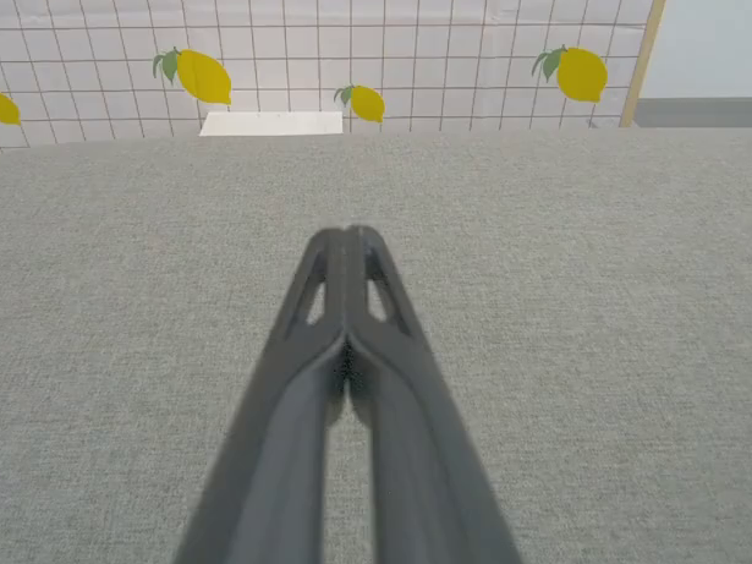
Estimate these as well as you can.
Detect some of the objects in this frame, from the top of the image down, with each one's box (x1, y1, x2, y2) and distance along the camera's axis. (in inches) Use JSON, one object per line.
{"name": "lemon print panel", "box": [532, 46, 608, 102], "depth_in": 36.0}
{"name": "lemon print panel", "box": [153, 48, 231, 105], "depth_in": 36.6}
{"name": "lemon print panel", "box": [334, 84, 385, 124], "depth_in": 37.5}

